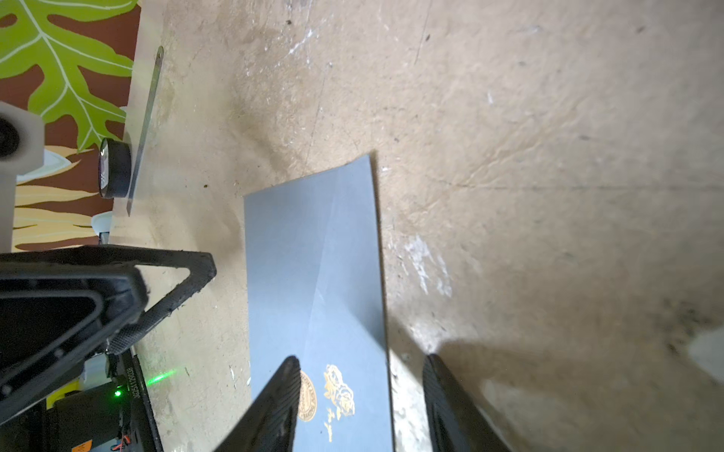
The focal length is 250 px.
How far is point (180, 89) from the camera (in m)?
0.255
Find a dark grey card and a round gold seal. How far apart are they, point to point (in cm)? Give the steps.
Dark grey card: at (310, 220), depth ≈ 13.8 cm
Round gold seal: at (307, 394), depth ≈ 13.9 cm
Difference across the image ≈ 8.9 cm
Depth difference = 13.9 - 13.8 = 0.1 cm
Distance = √(difference across the image² + depth difference²) = √(8.9² + 0.1²) = 8.9 cm
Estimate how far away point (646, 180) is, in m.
0.065
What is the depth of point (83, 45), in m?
0.353
